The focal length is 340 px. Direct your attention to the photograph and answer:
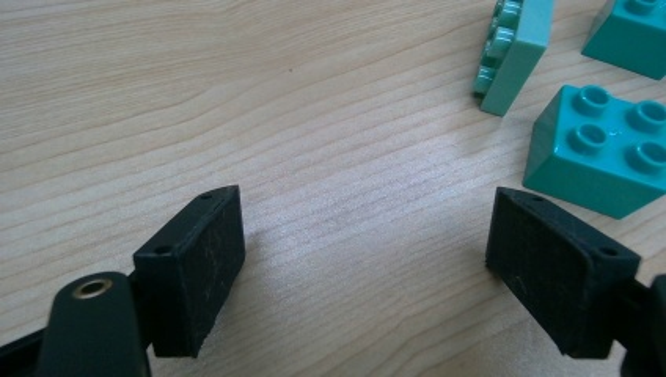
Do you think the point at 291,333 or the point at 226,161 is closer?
the point at 291,333

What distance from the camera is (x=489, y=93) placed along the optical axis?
124 mm

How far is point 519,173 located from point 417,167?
0.036 m

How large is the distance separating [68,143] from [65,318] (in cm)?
10.3

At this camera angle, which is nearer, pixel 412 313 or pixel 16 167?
pixel 412 313

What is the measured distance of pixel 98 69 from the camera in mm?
141

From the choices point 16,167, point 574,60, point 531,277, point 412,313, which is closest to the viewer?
point 531,277

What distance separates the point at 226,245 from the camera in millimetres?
76

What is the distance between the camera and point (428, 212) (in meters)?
0.111

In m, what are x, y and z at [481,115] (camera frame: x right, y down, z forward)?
(0.057, -0.028, 0.131)

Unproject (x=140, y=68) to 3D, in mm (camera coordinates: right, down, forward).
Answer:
(-81, -51, 142)

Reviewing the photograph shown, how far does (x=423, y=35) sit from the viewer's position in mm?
154

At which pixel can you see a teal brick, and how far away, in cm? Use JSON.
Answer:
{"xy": [600, 148], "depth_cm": 9.7}

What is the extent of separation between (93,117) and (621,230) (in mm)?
190

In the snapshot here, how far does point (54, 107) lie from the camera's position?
131 millimetres

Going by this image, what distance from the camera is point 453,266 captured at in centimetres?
10.3

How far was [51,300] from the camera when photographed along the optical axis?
0.097 m

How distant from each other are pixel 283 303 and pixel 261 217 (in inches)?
1.12
